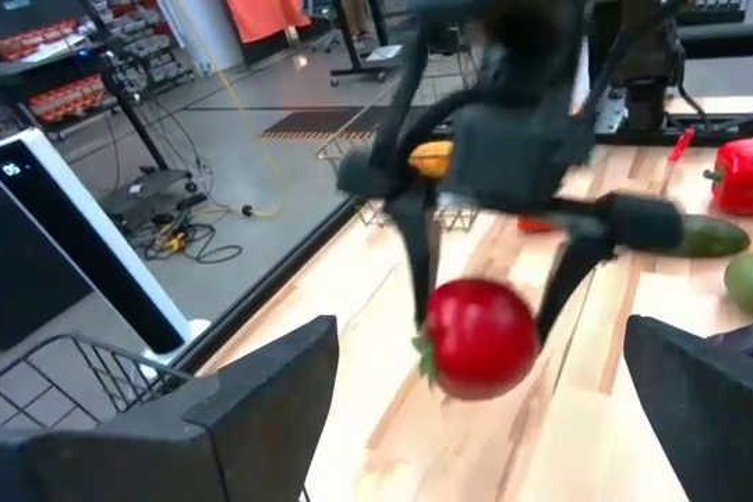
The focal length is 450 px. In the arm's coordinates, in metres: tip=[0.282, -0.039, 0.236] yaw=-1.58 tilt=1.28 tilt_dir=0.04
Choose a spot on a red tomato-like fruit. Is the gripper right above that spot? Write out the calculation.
Red tomato-like fruit: pixel (477, 343)
Going straight down, the gripper lands: below the image
Offset right in the image ~ -0.008 m
Offset up in the image ~ 0.085 m
Image right, in the arm's axes = (cos(yaw), sin(yaw)) = (cos(-1.58), sin(-1.58)) = (-0.009, -1.000)
Image up, in the arm's axes = (-sin(yaw), cos(yaw)) = (1.000, -0.009)
Move = offset right * image right + offset up * image up = -0.008 * (-0.009, -1.000) + 0.085 * (1.000, -0.009) = (0.085, 0.007) m
Goal = tip + move = (0.282, -0.039) + (0.085, 0.007) = (0.367, -0.032) m
Distance to move = sqrt(0.085**2 + 0.007**2) = 0.085 m
Lined up (within 0.02 m)? 0.085 >= 0.02, so no
